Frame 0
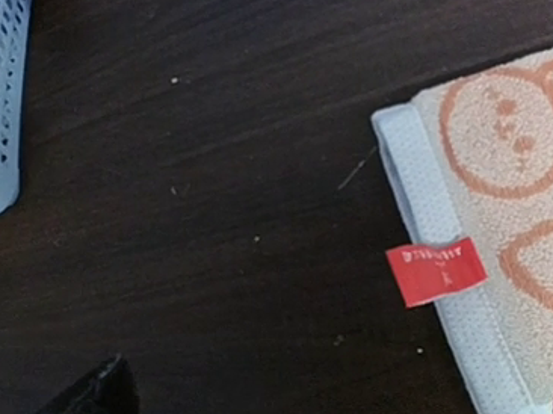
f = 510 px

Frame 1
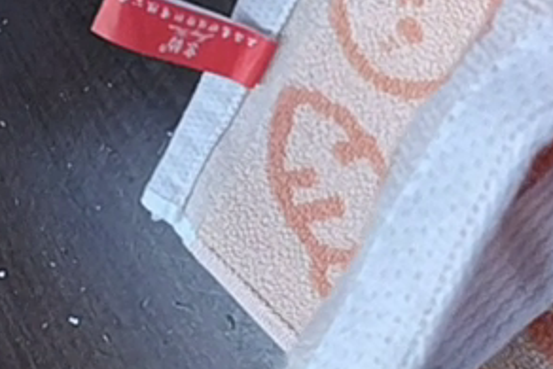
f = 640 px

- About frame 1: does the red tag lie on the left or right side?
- Left
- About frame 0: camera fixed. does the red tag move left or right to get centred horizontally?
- Left
